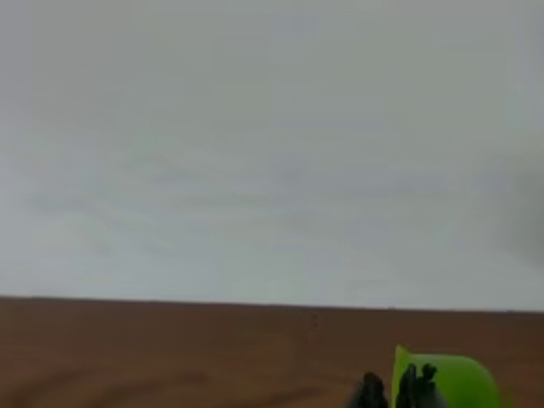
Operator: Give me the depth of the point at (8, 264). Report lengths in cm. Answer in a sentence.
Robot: Relative to the camera, the point at (8, 264) sits at a depth of 58.2 cm.
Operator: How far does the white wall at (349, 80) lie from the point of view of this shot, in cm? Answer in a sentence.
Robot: From the lens, the white wall at (349, 80) is about 29.8 cm away.
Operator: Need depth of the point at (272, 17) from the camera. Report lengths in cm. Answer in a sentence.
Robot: In camera coordinates, the point at (272, 17) has a depth of 28.3 cm.
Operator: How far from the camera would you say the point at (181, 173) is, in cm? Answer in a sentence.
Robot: The camera sees the point at (181, 173) at a depth of 40.0 cm.
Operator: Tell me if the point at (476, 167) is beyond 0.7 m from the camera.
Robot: nope
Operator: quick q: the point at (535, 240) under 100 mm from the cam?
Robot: nope
